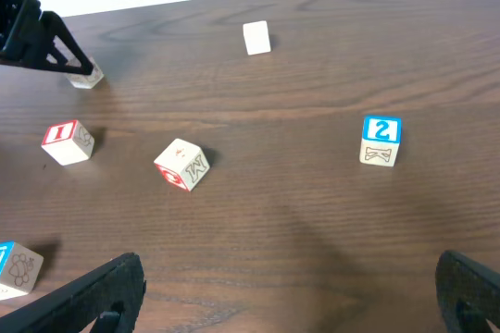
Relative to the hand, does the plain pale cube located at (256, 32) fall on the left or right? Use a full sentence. From the hand's current position, the plain pale cube located at (256, 32) is to the left.
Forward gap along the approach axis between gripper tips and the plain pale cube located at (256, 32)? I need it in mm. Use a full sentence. The approach-axis offset between the TCP and the plain pale cube located at (256, 32) is 349 mm.
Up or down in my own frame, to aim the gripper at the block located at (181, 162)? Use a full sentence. For pointing at the block located at (181, 162), the required vertical shift in the gripper frame is down.
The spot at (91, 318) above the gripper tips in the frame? No.
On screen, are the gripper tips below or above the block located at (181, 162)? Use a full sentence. In the picture, the gripper tips are below the block located at (181, 162).
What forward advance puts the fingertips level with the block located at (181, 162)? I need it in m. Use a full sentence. Moving straight along its axis, the tool tip reaches the level of the block located at (181, 162) after 0.158 m.
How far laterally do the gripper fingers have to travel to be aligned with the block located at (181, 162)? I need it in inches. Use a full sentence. In the left-right direction, the block located at (181, 162) is displaced from the claw by 3.4 in to the left.
